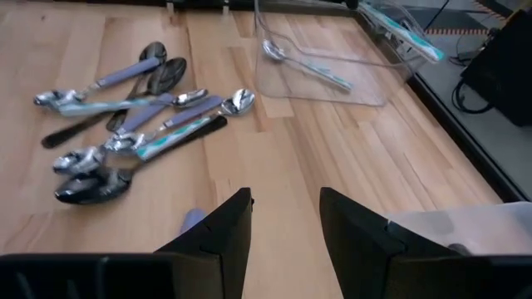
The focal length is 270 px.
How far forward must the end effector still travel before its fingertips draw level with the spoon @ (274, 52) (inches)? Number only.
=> 15.1
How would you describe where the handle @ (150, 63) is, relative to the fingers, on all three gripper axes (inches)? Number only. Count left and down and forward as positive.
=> (7.0, -1.5, 12.6)
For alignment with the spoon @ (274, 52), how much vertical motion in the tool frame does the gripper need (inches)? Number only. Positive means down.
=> -2.0
